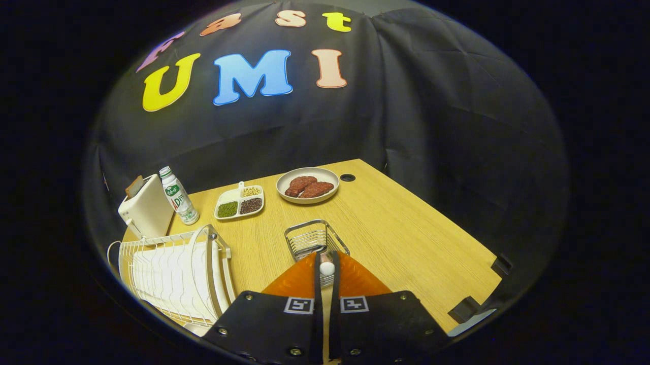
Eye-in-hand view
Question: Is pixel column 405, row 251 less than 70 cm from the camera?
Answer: Yes

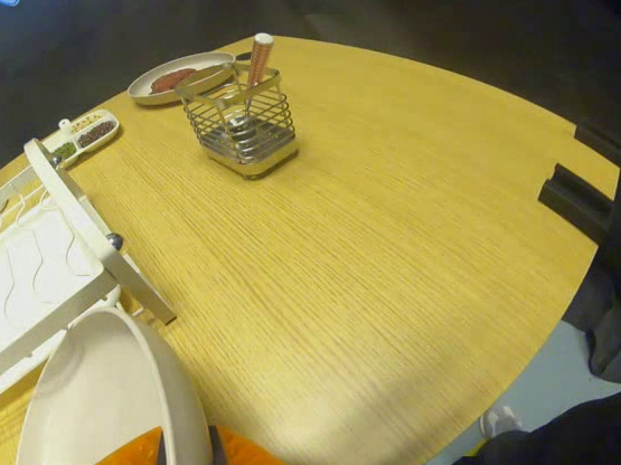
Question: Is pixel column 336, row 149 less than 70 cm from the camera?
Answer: Yes

